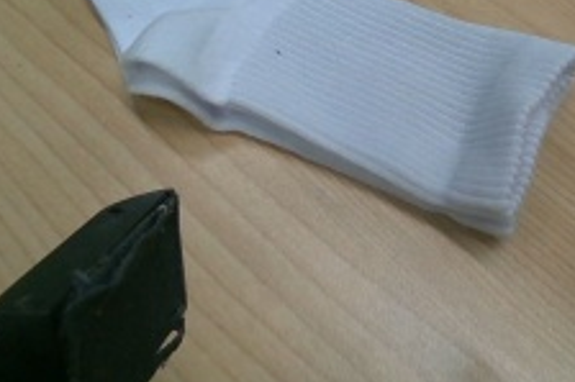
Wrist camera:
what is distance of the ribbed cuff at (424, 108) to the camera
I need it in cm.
Looks like 18.8 cm.
